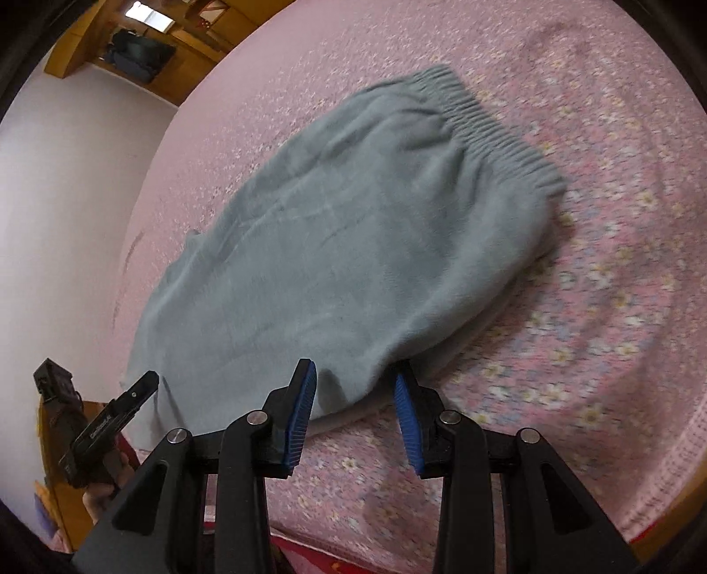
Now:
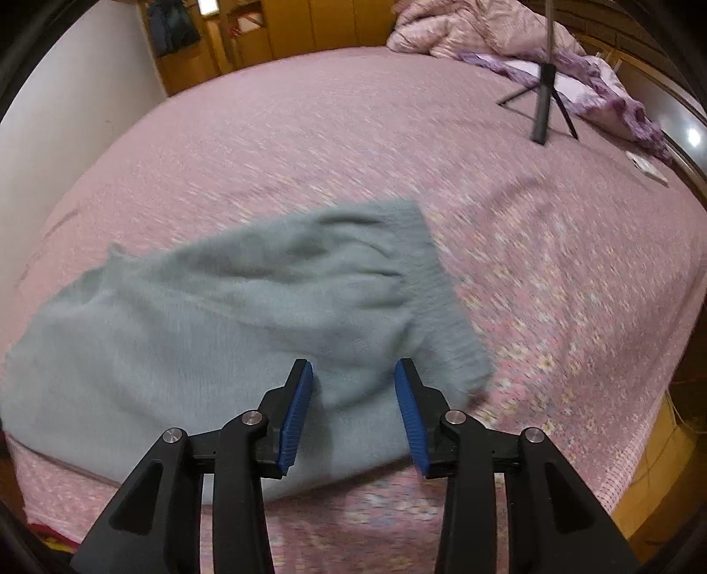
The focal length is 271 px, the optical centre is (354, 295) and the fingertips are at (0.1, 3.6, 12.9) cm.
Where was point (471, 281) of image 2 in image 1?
[540, 127]
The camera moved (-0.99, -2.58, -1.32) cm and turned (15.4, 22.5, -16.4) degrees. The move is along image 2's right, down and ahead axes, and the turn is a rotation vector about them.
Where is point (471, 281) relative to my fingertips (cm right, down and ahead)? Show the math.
In image 1: (540, 127)
Lens distortion: too large to triangulate
Depth by eye: about 17.6 cm
Right of the camera: about 8.1 cm
Down from the camera: about -1.0 cm
From the fingertips = (right, down, depth) - fingertips = (8.1, -1.0, 17.6) - (0.1, 3.6, 12.9) = (8.0, -4.6, 4.7) cm
Between the fingers? no
